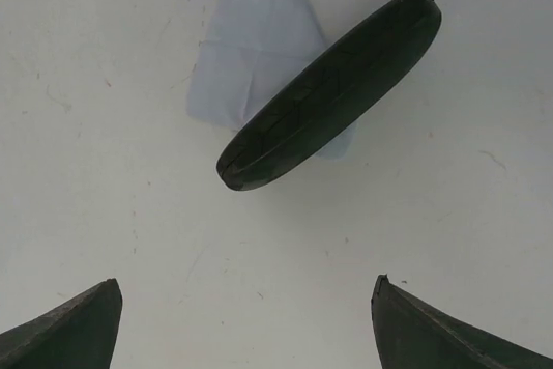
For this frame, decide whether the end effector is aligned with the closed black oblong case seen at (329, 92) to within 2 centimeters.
no
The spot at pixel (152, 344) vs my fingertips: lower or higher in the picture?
lower
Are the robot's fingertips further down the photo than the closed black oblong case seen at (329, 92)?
yes
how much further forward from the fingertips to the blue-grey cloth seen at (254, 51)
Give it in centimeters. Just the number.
23.9
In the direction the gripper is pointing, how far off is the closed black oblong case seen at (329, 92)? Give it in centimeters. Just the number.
13.9
